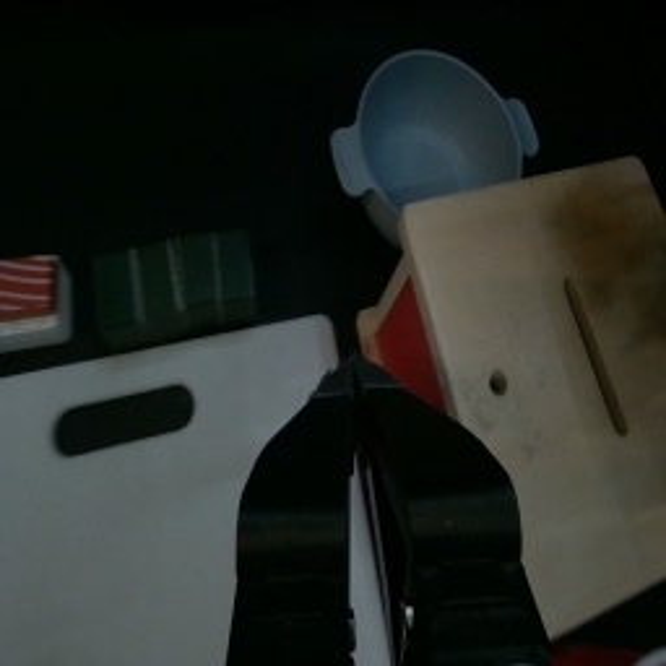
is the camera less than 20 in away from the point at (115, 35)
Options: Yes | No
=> Yes
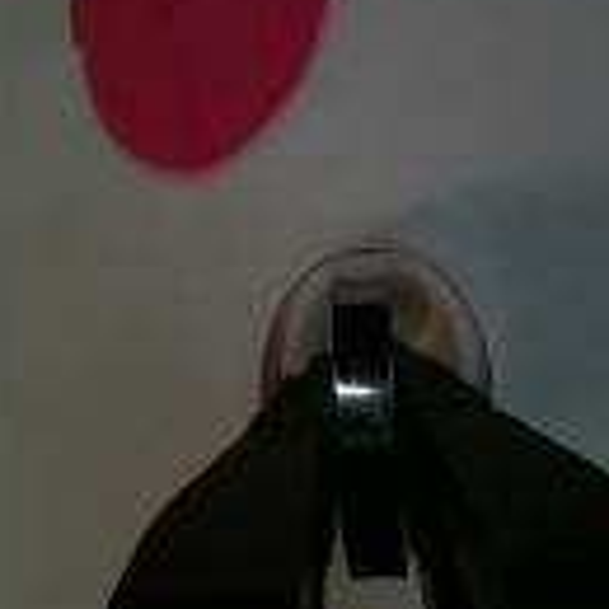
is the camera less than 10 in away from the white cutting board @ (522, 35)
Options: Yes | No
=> Yes
